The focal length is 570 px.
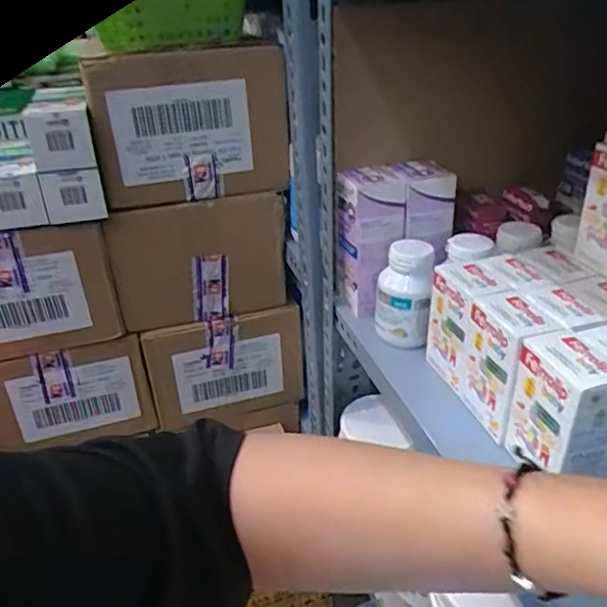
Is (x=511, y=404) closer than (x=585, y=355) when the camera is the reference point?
No

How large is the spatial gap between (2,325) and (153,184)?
246 millimetres

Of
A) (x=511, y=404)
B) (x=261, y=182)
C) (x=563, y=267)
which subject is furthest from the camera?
(x=261, y=182)

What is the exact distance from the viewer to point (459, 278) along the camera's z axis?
1.457 feet

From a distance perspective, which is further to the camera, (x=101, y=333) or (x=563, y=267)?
(x=101, y=333)

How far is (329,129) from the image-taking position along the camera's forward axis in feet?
1.706

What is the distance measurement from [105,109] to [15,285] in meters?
0.229

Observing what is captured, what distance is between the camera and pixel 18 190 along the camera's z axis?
1.940 ft

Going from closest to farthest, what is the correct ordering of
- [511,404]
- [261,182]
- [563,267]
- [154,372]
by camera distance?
[511,404] < [563,267] < [261,182] < [154,372]

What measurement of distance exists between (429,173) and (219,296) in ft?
1.086

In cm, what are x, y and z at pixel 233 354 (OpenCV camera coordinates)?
(-9.5, 6.9, 77.4)

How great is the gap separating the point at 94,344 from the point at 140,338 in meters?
0.056

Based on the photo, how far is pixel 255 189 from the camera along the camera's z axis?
2.241ft

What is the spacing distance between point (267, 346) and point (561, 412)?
0.488 metres

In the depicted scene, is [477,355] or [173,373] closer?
[477,355]

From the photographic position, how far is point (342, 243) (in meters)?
0.552

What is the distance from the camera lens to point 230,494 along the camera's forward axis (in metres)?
0.283

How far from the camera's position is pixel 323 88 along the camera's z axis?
50.9 cm

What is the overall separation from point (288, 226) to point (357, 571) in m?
0.498

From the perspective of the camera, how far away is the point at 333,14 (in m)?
0.484

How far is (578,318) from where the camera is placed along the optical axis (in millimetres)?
383

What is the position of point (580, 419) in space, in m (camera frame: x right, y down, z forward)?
(0.160, 0.067, 0.329)

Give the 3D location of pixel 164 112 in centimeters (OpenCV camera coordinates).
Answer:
(-14.8, -20.2, 60.3)
